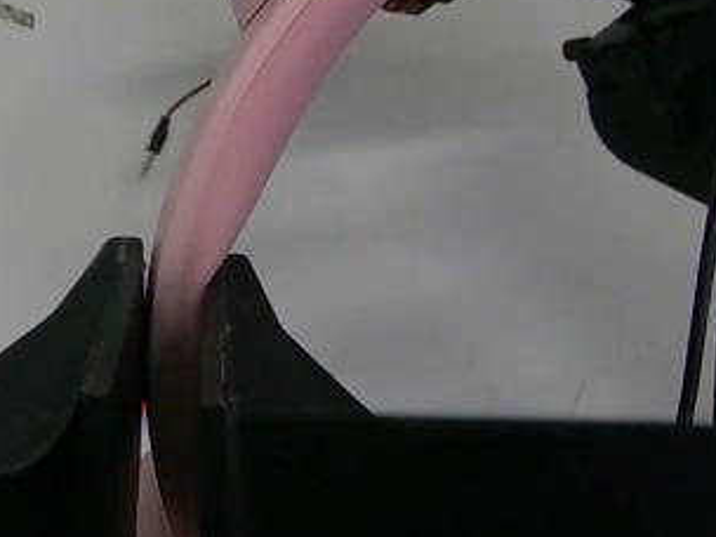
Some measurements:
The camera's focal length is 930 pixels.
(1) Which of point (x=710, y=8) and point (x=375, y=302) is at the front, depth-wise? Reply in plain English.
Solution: The nearer to the camera, of point (x=710, y=8) and point (x=375, y=302), is point (x=710, y=8).
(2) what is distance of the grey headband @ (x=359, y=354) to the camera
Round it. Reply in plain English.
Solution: I can't tell, because I don't see any grey headband.
